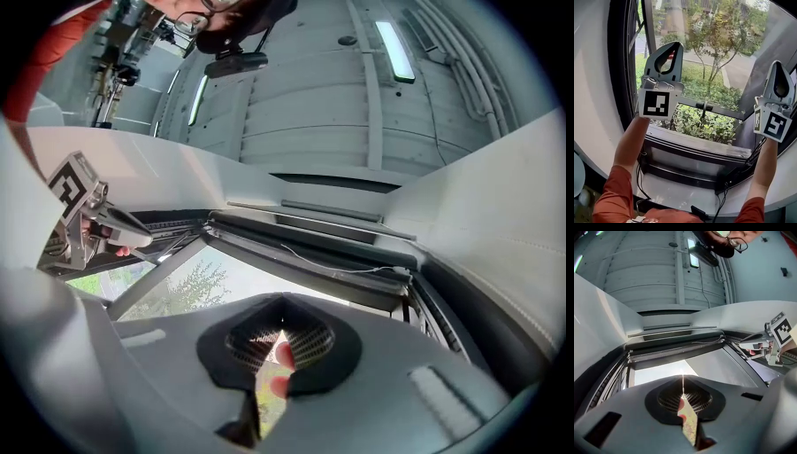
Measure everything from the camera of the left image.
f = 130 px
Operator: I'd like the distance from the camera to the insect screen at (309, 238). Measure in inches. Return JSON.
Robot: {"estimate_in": 13.3}
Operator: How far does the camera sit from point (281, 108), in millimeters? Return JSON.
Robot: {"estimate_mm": 1367}
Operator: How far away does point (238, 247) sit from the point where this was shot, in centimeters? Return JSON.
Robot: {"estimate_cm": 41.3}
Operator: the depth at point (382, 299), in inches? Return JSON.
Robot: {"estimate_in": 9.2}
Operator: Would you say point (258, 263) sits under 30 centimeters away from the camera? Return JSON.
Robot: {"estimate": false}
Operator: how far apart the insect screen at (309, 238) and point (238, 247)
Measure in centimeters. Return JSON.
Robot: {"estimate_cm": 22.5}
